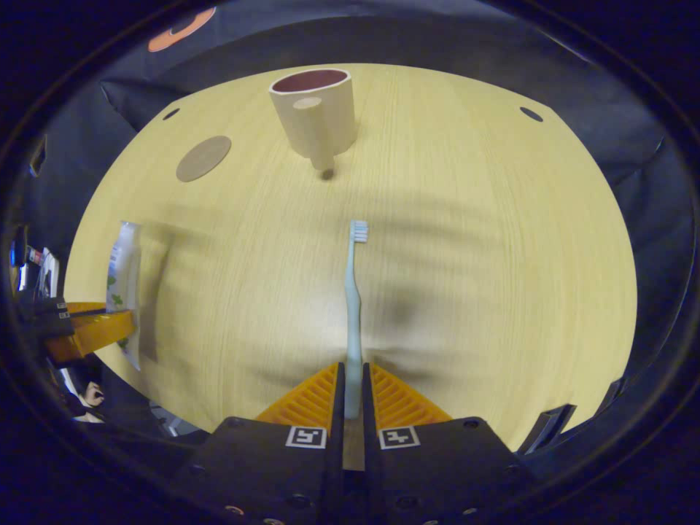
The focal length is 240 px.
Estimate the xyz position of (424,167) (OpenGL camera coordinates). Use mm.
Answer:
(83, 121, -234)

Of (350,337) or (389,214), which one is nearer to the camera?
(350,337)

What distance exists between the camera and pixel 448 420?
0.238 ft

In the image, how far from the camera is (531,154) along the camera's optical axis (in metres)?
0.243

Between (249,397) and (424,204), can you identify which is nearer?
(249,397)

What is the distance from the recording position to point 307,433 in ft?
0.208

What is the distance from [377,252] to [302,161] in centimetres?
15.1

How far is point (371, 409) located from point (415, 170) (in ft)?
0.815

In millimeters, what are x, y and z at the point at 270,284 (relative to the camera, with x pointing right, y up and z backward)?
(-70, -21, -199)

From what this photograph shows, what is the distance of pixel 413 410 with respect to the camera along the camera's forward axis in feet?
0.284

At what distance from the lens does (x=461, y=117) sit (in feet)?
0.877

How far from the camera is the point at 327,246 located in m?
0.208

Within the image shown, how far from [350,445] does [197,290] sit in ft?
0.720

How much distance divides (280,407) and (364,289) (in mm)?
126

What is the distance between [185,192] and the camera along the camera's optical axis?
0.804 feet

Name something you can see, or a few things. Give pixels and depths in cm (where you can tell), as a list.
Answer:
- toothpaste tube (124, 277)
- wooden table (504, 255): 19.6 cm
- pale toothbrush (351, 305): 18.3 cm
- beige cup (312, 116): 14.9 cm
- coaster (203, 158): 26.3 cm

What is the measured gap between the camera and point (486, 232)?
205 millimetres
